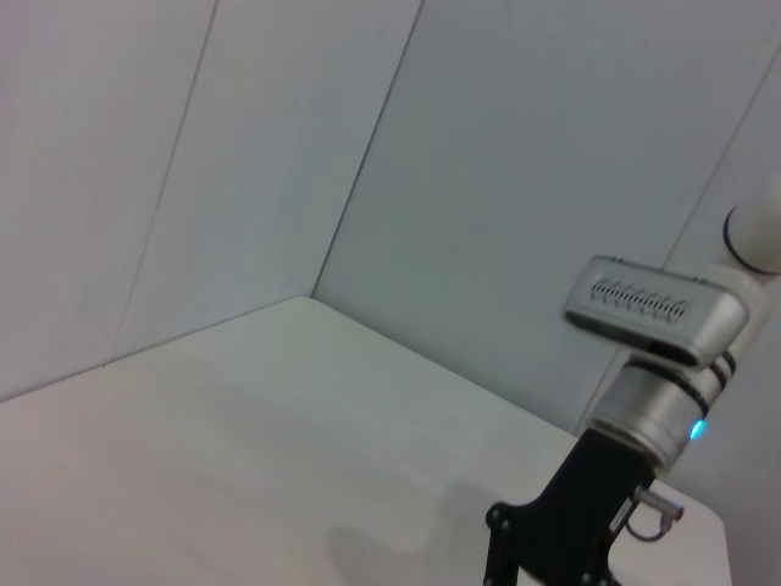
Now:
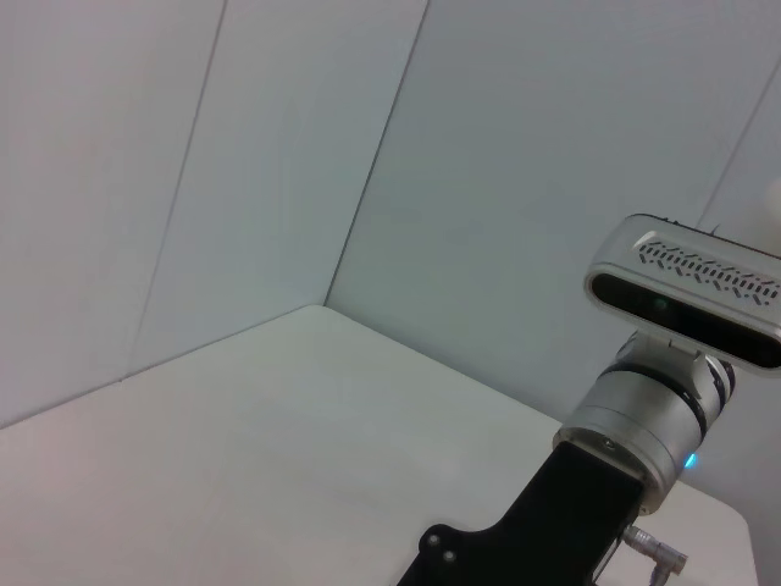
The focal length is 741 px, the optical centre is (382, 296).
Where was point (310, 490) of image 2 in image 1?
[292, 479]
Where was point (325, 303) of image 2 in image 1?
[312, 295]
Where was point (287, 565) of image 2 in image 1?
[267, 552]
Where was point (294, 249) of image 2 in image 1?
[283, 240]
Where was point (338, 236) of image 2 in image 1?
[327, 229]
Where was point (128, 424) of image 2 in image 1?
[112, 408]
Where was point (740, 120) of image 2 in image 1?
[727, 125]
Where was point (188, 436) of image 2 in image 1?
[172, 422]
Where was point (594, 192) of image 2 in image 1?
[583, 192]
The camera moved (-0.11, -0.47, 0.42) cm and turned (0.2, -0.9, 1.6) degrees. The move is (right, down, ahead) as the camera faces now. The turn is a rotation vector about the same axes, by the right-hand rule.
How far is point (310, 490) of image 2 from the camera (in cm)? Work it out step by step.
In image 1: (292, 479)
Lens distortion: small
Corrected for the turn = (292, 479) rotated by (-0.2, 0.9, -1.6) degrees = (309, 484)
Shift in y = 484 − 490 = -6 px, too small to triangulate
Depth by eye ≈ 62.6 cm
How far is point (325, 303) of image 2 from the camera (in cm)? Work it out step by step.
In image 1: (312, 295)
Lens distortion: small
Corrected for the turn = (312, 295) rotated by (-0.2, 0.9, -1.6) degrees = (324, 299)
Shift in y = 299 − 303 = -4 px, too small to triangulate
Depth by eye ≈ 104.8 cm
